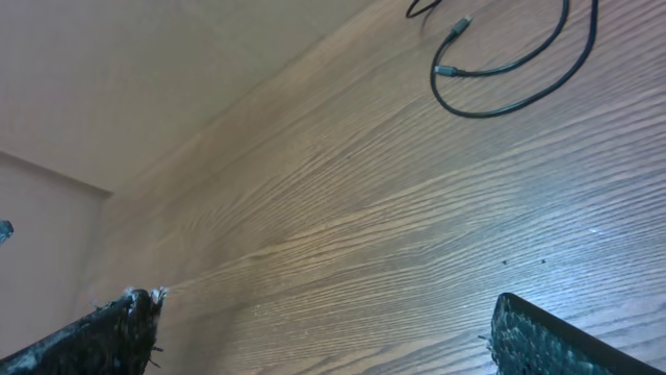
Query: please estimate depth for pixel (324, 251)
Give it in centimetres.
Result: I'd say 44.6 cm.
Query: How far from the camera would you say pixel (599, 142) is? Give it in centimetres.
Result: The camera is 30.3 cm from pixel (599, 142).
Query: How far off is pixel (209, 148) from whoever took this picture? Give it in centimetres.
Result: It's roughly 75.0 cm from the lens.
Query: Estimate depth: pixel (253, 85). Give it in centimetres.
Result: I'd say 72.8 cm.
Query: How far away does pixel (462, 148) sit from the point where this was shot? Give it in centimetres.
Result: Maybe 38.3 cm.
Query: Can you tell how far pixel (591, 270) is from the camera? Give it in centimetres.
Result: Pixel (591, 270) sits about 27.3 cm away.
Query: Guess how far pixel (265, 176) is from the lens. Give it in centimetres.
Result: Close to 58.7 cm.
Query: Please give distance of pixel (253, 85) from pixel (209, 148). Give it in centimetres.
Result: 16.9 cm
